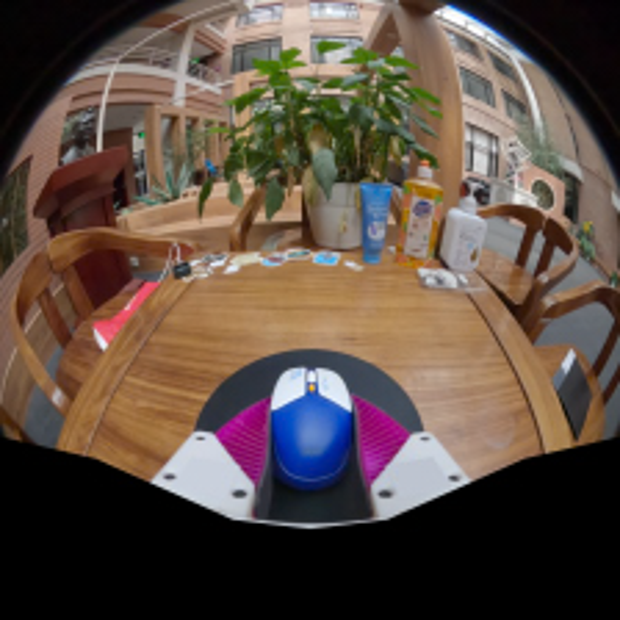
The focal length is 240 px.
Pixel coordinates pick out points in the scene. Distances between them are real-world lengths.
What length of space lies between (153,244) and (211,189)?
0.343 metres

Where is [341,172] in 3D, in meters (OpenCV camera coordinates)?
(0.112, -0.483, 0.758)

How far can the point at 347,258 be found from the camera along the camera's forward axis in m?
0.490

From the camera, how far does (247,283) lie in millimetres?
415

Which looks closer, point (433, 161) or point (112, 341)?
point (112, 341)

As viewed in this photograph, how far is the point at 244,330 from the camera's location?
12.43 inches

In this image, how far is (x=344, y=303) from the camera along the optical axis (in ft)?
1.195

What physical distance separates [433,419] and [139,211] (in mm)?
2679

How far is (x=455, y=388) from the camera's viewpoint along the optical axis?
227mm

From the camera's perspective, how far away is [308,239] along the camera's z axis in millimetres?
1063

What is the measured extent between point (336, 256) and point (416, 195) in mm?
209

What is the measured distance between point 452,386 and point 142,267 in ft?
7.317

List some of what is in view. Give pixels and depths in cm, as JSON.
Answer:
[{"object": "round black mouse mat", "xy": [250, 386], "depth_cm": 24.2}, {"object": "round wooden table", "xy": [305, 311], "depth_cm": 34.9}, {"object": "yellow bottle", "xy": [422, 214], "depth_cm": 38.9}, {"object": "large potted plant", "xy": [333, 125], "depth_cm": 72.4}, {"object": "white container", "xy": [463, 239], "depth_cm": 40.3}, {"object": "blue carton", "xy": [377, 222], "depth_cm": 42.2}]

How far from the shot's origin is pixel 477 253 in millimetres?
413

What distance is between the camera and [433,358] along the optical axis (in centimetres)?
26.7

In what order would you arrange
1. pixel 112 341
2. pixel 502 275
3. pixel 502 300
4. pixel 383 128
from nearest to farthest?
pixel 112 341
pixel 383 128
pixel 502 300
pixel 502 275

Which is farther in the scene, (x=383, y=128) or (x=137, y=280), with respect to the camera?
(x=137, y=280)

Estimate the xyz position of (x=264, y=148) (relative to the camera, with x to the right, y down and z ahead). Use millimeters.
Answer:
(-172, -601, 745)
